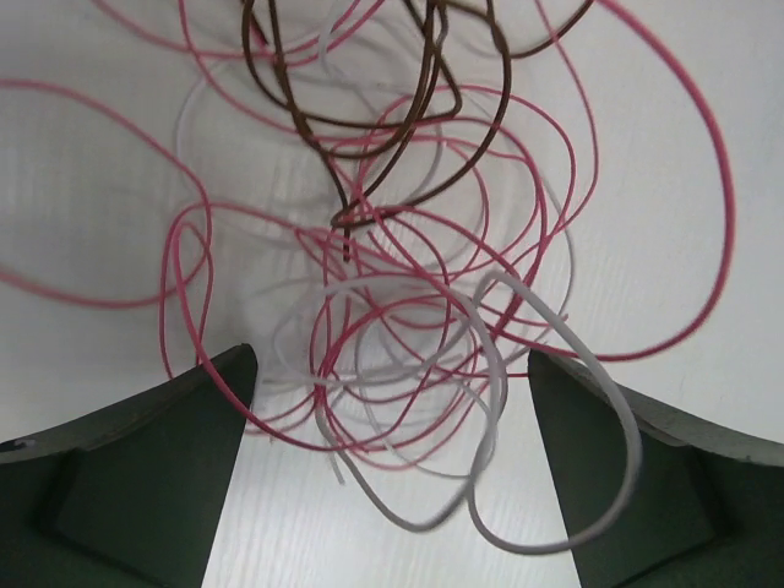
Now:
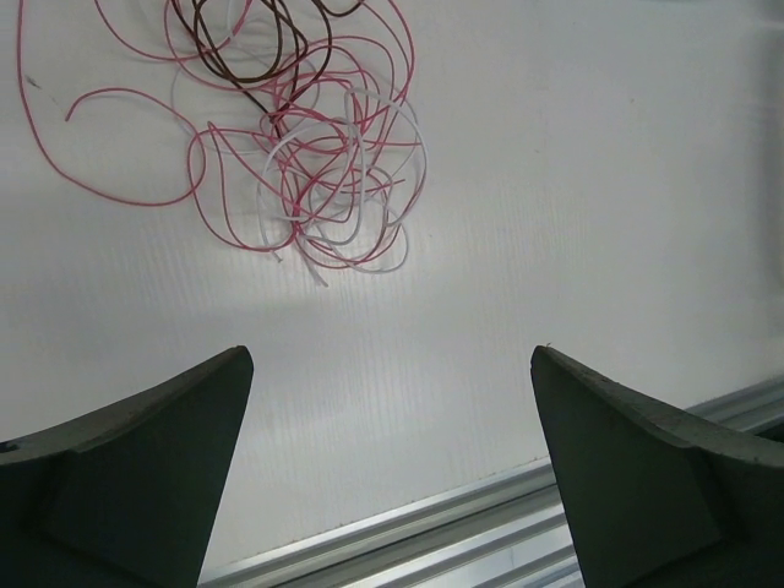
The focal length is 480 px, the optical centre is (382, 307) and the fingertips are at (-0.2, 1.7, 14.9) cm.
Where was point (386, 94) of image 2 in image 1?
[550, 222]
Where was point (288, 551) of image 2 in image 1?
out of view
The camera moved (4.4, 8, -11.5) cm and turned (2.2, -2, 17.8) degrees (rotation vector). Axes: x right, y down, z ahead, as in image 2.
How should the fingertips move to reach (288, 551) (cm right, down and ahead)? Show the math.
Match in image 1: out of view, so can't triangulate
Depth ≈ 30.1 cm
Right of the camera = (x - centre x) × depth / focal length = (288 - 382) × 30.1 / 480 = -5.9 cm
Down from the camera = (y - centre y) × depth / focal length = (551 - 307) × 30.1 / 480 = 15.3 cm
Offset = (right, down, depth) - fingertips = (-5.9, 15.3, 30.1) - (-0.2, 1.7, 14.9) = (-5.7, 13.6, 15.2) cm
Between the fingers? no
